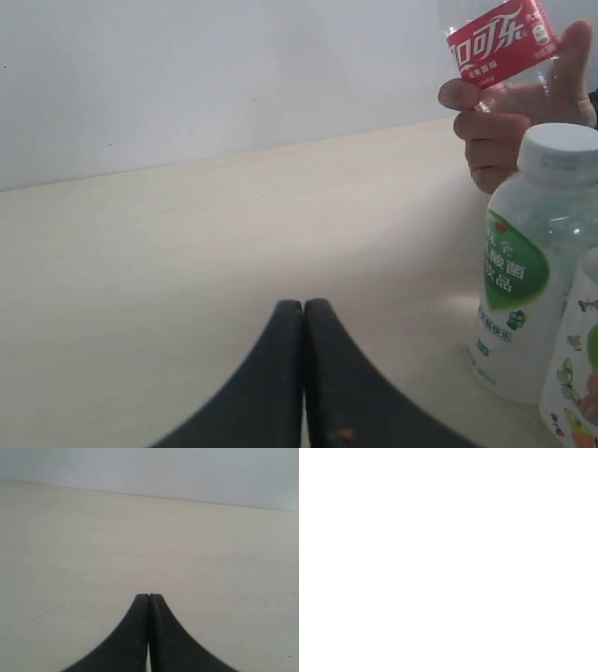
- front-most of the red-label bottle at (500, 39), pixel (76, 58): The red-label bottle at (500, 39)
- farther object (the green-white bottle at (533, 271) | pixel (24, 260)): Pixel (24, 260)
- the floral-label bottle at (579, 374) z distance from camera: 23.5 cm
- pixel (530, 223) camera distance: 24.0 cm
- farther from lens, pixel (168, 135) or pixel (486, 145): Pixel (168, 135)
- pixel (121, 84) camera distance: 61.2 cm
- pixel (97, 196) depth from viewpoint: 61.4 cm
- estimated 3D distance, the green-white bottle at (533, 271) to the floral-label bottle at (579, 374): 5.5 cm
